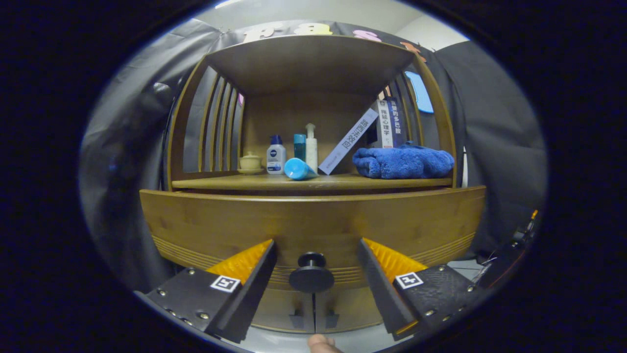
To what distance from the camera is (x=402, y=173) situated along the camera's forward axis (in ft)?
0.724

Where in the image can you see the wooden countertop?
(235, 183)

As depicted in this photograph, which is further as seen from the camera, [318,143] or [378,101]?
[318,143]

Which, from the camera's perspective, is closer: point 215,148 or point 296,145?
point 215,148

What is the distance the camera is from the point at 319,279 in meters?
0.120

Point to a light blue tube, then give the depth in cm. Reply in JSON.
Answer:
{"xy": [299, 169], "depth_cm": 21.8}

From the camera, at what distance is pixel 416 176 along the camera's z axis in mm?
224

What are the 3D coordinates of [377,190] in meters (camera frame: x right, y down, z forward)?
(0.084, 0.012, 0.212)

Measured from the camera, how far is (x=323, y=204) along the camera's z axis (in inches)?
6.12

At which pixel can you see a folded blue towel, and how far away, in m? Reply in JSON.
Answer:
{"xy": [402, 162], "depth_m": 0.220}

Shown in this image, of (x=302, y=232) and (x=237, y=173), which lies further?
(x=237, y=173)

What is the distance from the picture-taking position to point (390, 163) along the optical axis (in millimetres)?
221

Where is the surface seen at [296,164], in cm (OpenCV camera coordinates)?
(-2.8, -2.8, 21.7)

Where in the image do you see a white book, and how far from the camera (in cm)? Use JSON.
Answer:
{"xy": [348, 141], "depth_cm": 38.9}

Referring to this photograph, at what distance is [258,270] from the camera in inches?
3.67

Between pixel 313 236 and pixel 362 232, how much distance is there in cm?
5.3

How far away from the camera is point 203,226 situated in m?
0.154

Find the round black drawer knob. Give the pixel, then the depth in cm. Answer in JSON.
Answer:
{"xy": [312, 275], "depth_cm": 12.0}

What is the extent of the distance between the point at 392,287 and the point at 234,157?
57.9 cm

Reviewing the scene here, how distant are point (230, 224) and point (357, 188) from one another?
16.5 centimetres

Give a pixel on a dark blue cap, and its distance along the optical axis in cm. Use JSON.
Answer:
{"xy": [276, 140], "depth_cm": 46.3}

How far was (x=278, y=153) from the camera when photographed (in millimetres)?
463

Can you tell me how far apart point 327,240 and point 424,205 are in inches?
4.95
